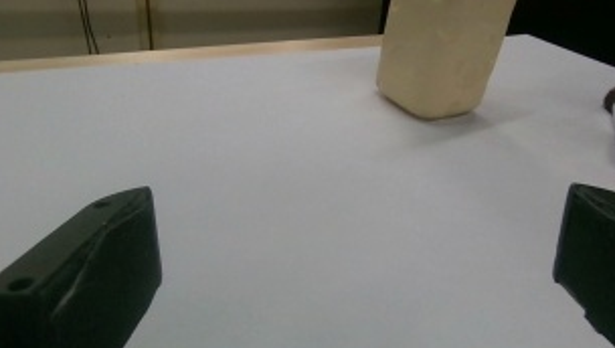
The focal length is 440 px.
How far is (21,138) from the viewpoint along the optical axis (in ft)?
0.959

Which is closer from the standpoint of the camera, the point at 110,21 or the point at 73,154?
the point at 73,154

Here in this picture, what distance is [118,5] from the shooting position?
134.2 centimetres

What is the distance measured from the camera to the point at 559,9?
1.106 meters

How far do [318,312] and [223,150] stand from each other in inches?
5.85

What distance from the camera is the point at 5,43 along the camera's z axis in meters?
1.230

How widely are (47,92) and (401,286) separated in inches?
12.24

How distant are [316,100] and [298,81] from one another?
0.042 meters

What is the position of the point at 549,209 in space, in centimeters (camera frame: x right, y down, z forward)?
(16.4, 2.4, 29.4)

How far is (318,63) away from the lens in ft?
1.558

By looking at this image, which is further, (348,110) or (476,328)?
(348,110)

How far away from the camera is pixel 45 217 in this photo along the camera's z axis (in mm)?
233

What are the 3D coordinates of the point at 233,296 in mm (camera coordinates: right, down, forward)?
(-34, 57, 203)

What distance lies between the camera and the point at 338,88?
16.71 inches

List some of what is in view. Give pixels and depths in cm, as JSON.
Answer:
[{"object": "cup", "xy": [440, 45], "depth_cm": 34.2}]

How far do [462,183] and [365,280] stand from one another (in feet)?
0.420

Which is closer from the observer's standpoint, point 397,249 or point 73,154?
point 397,249

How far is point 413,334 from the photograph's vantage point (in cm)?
19.6
